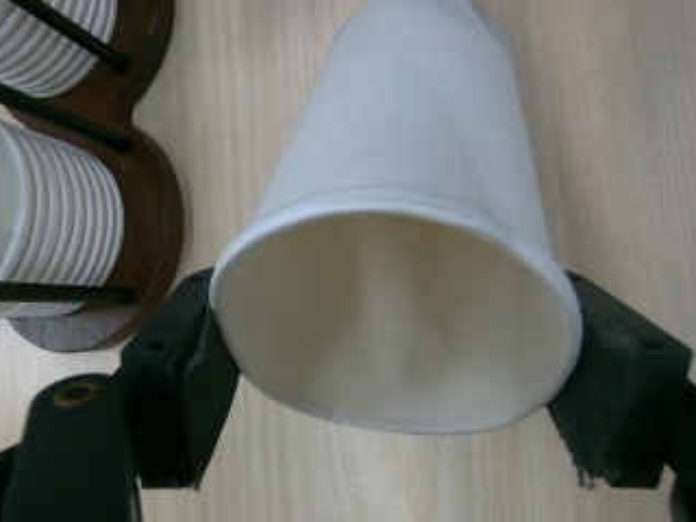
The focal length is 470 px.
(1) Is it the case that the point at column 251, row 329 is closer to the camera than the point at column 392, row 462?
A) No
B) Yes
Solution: B
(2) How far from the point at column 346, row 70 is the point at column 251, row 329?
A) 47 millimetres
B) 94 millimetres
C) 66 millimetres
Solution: A
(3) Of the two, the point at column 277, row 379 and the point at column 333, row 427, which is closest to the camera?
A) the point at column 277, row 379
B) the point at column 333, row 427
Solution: A
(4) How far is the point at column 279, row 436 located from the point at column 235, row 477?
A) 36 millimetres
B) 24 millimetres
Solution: B
